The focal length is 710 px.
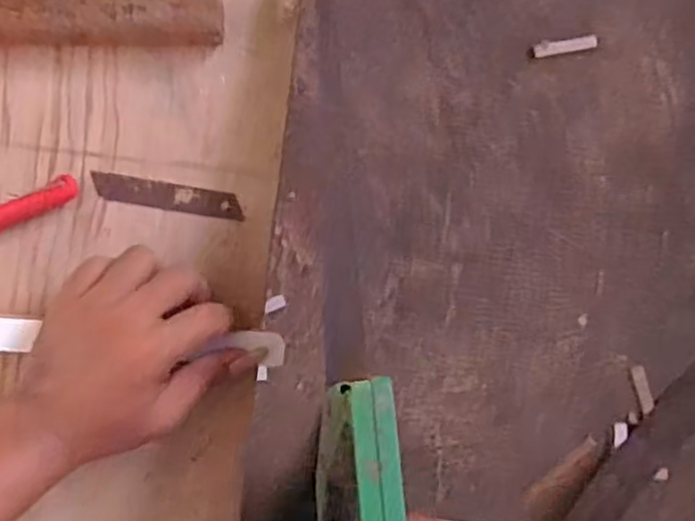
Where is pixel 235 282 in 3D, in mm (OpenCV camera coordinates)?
(-74, 14, 466)

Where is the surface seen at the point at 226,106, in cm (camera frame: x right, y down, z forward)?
(-8.1, -10.2, 46.9)

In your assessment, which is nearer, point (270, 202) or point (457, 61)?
point (270, 202)

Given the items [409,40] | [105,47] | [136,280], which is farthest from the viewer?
[409,40]

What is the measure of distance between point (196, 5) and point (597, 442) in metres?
1.031

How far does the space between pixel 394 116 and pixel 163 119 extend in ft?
2.578

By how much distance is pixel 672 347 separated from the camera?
124.7cm

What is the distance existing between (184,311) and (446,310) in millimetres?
843

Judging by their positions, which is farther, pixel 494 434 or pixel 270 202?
pixel 494 434

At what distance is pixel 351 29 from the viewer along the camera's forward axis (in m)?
1.195

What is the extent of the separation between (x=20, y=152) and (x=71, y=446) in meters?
0.196

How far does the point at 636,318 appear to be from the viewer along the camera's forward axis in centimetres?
126.8

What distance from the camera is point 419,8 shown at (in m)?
1.188

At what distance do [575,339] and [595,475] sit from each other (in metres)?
0.227

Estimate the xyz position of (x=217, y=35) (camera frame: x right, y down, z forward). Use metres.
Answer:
(-0.084, -0.145, 0.454)

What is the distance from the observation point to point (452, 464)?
3.898ft

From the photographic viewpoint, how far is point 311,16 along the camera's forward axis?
3.907 feet

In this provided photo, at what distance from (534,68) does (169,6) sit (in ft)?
2.902

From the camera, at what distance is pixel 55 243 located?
1.510 feet

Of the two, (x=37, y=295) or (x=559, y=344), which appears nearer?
(x=37, y=295)

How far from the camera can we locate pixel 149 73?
0.466 meters

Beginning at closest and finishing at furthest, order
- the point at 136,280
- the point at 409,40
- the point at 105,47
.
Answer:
the point at 136,280
the point at 105,47
the point at 409,40

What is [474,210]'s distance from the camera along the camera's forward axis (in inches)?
48.06
